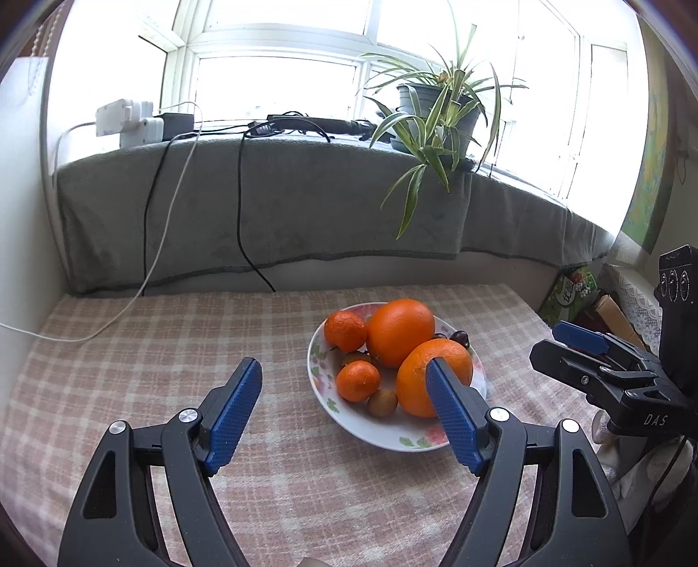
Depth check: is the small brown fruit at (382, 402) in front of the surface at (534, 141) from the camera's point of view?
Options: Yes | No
Yes
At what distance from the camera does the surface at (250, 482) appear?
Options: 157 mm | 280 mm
157 mm
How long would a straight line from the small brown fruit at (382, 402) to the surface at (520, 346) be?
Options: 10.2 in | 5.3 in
10.2 in
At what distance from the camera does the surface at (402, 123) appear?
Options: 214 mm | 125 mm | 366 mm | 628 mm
214 mm
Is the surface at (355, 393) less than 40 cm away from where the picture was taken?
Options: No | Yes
Yes
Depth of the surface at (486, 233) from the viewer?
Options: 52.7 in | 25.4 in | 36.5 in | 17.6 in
17.6 in
